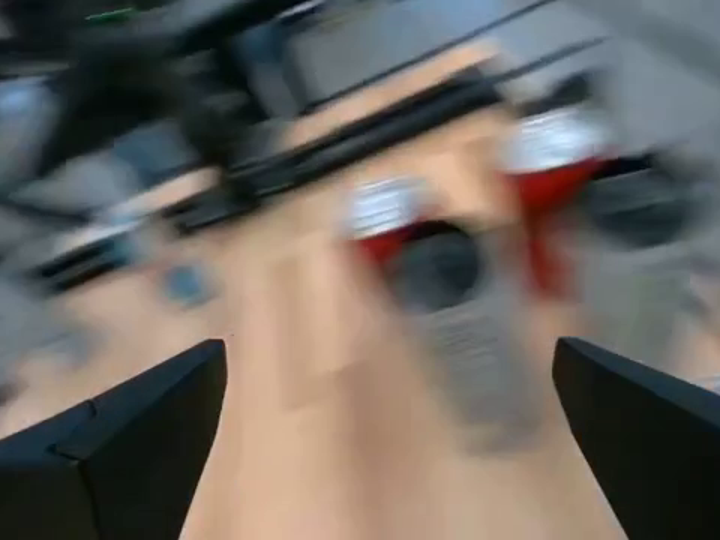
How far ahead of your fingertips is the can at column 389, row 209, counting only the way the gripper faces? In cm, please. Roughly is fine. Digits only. 20
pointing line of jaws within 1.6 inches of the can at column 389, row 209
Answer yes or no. Yes.
